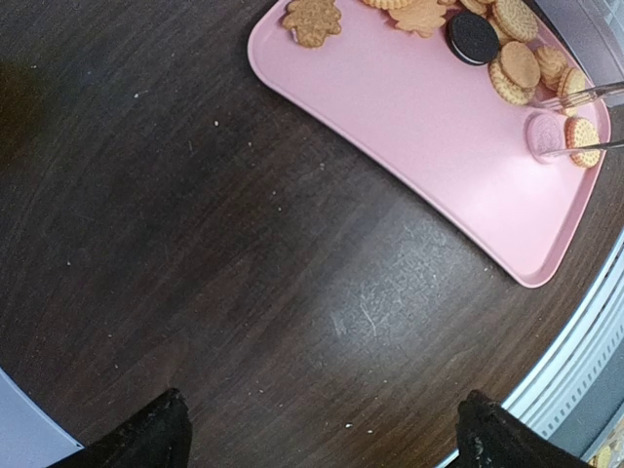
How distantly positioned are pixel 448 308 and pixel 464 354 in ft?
0.16

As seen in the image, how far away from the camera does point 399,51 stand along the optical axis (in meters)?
0.20

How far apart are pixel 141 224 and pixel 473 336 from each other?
270mm

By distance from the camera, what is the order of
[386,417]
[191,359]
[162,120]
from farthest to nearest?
1. [386,417]
2. [191,359]
3. [162,120]

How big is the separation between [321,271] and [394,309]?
0.06 m

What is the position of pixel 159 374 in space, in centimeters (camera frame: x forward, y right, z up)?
(21.3, -12.1, -9.8)

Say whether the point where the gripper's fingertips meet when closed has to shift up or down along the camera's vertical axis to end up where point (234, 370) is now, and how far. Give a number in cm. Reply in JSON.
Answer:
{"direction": "down", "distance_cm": 3.9}

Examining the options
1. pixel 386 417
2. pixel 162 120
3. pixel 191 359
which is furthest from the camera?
pixel 386 417

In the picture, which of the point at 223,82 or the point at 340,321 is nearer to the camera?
the point at 223,82

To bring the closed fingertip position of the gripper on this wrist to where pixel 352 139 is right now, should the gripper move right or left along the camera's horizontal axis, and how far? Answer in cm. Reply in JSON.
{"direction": "right", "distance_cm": 1.9}

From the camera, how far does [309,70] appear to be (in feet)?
0.65

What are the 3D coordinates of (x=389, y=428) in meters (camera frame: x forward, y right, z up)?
(0.249, 0.059, -0.159)

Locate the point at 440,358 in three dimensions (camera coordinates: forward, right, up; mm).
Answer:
(246, 98, -93)

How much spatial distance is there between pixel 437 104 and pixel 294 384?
23.2 centimetres

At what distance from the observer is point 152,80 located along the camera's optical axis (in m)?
0.19

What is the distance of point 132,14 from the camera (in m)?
0.17

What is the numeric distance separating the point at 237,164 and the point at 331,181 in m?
0.06

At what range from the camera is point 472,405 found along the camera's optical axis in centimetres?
8.4

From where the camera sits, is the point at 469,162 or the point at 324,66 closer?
the point at 324,66

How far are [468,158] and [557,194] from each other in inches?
4.21

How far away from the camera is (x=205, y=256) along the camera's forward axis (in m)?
0.21

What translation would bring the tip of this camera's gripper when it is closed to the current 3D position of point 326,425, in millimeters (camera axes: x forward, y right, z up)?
(146, 3, -94)

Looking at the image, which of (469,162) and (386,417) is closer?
(469,162)

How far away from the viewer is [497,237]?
23.6 cm

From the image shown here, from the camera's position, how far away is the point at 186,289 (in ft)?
0.69

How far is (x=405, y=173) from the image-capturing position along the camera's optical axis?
0.22m

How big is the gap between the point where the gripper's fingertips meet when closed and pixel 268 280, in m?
0.13
